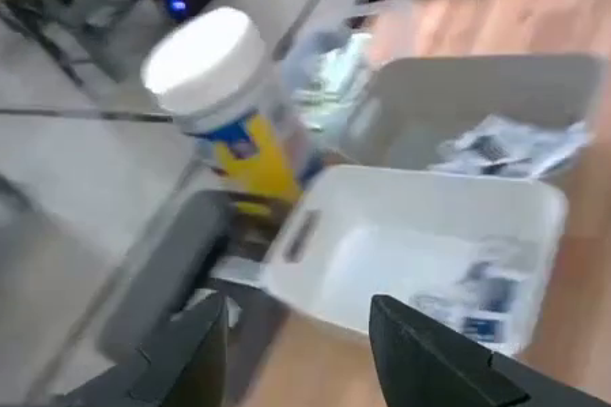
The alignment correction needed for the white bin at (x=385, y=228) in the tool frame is 0.11 m to the right and 0.08 m down.
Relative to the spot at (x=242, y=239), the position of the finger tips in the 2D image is lower.
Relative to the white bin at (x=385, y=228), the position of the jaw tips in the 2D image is lower.
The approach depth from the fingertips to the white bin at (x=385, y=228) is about 0.31 m.
